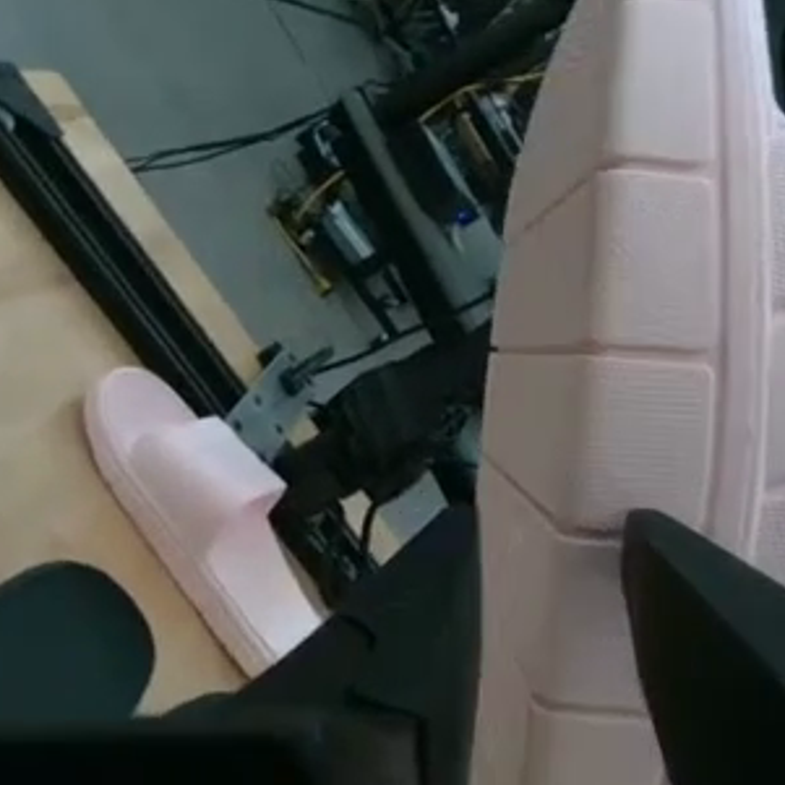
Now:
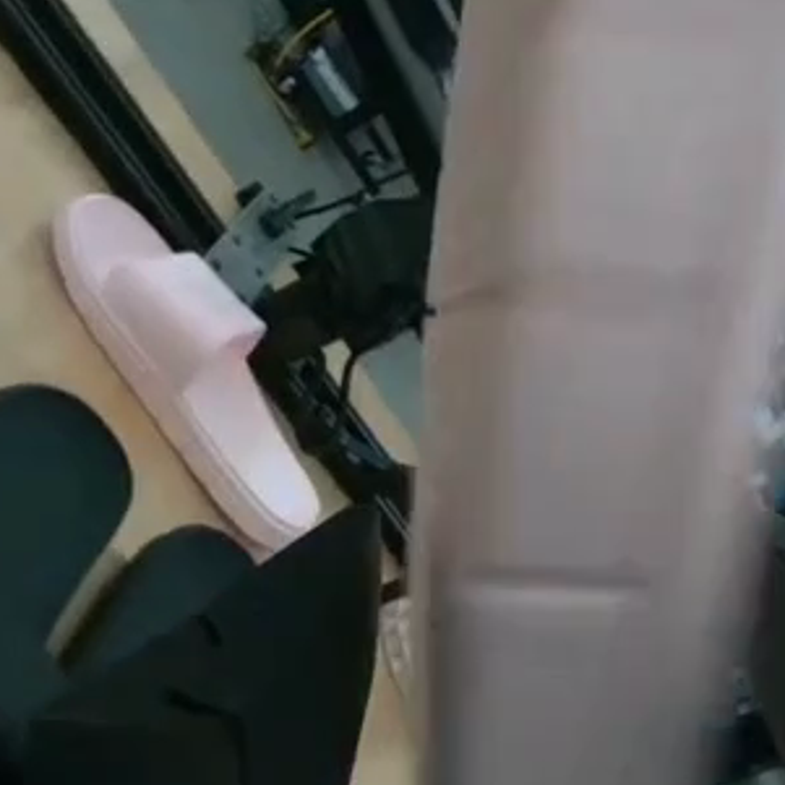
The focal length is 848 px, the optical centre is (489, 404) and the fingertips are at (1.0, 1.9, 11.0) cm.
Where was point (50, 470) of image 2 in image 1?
[76, 644]
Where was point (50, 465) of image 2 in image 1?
[76, 639]
